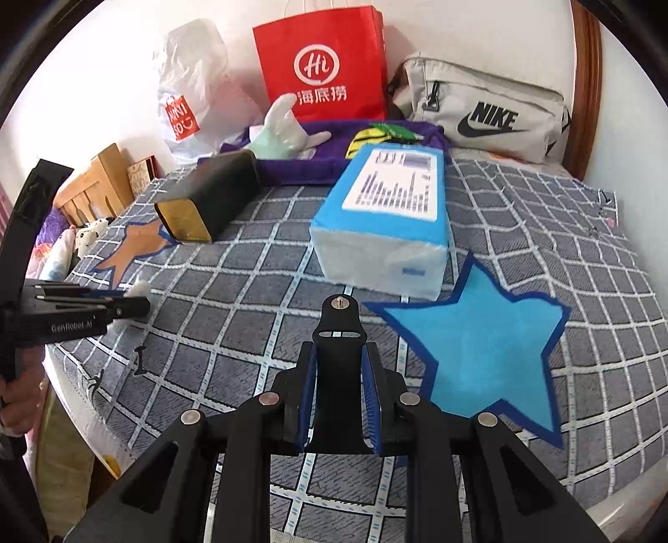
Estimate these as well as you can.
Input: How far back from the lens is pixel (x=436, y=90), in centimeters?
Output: 33.2
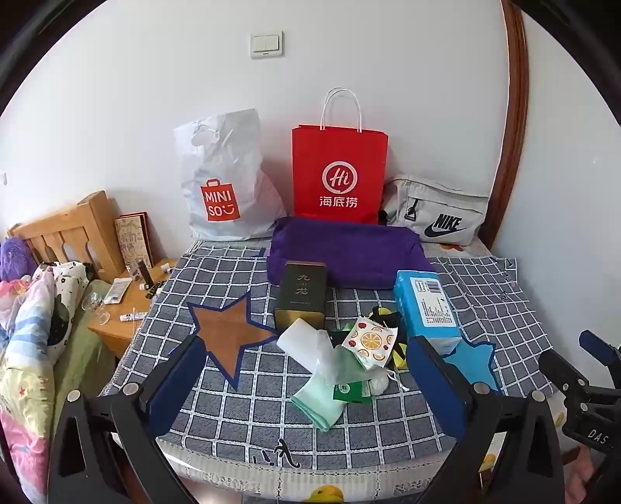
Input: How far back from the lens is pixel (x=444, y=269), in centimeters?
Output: 52.6
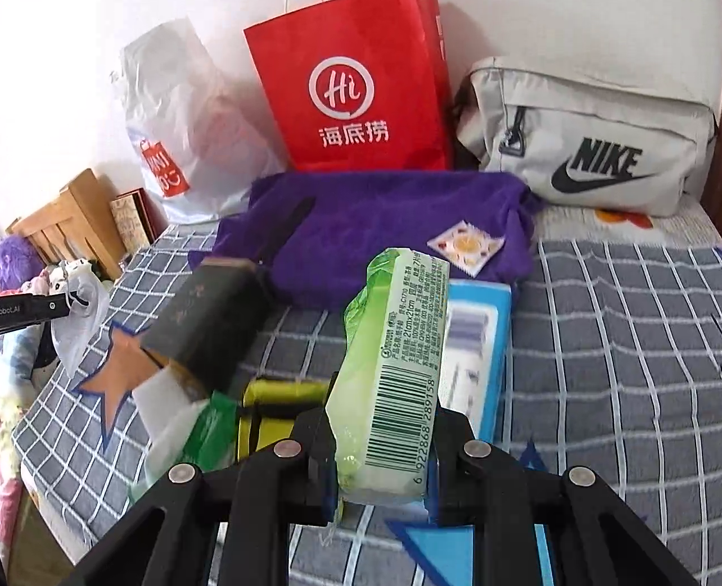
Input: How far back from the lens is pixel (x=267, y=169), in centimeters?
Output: 48.9
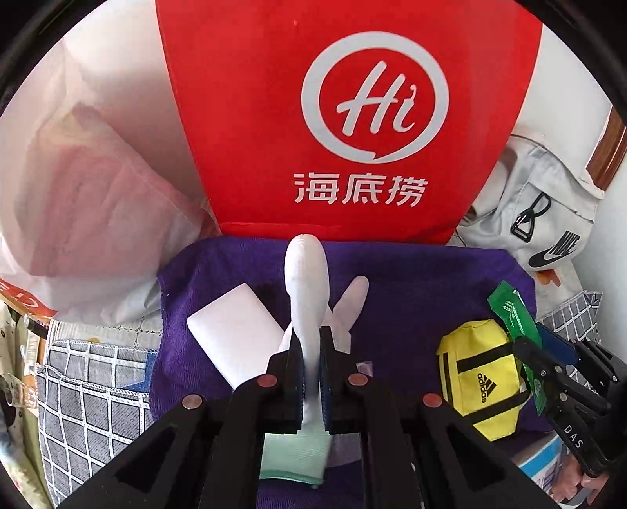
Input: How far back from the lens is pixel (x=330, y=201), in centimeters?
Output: 16.7
